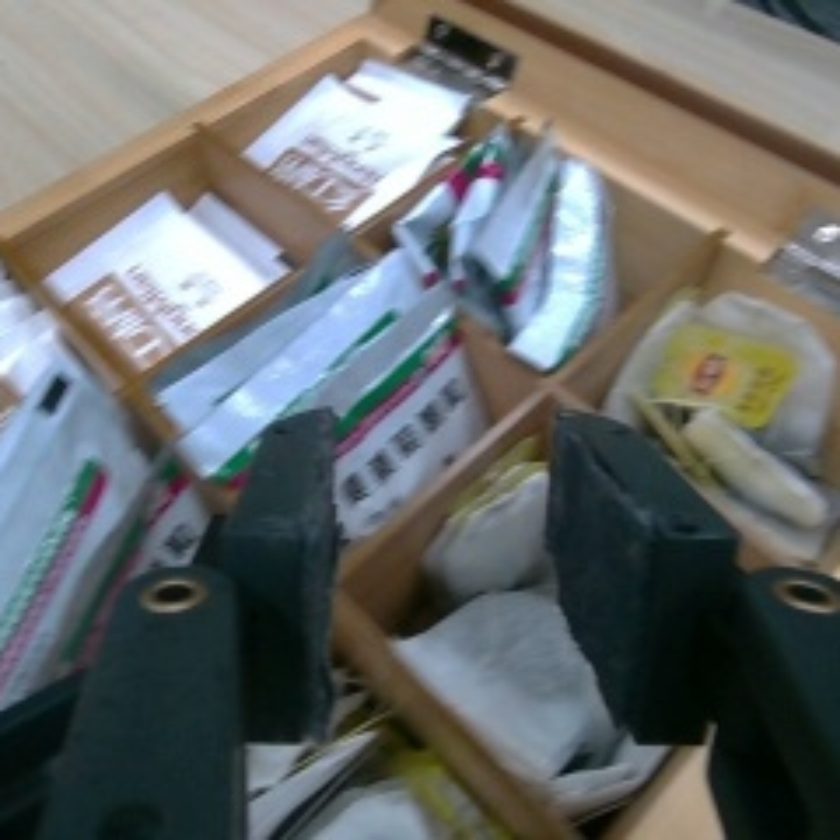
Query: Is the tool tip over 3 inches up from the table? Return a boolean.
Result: True.
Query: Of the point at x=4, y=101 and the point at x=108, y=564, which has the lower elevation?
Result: The point at x=4, y=101.
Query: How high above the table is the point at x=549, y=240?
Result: 3.1 inches.
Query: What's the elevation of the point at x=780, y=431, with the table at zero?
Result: 1.6 inches.
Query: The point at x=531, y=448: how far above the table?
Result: 2.5 inches.
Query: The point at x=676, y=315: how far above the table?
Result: 2.5 inches.
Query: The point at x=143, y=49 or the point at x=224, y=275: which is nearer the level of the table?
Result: The point at x=143, y=49.
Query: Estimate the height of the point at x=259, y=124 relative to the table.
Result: 2.6 inches.
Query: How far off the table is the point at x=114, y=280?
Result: 2.2 inches.
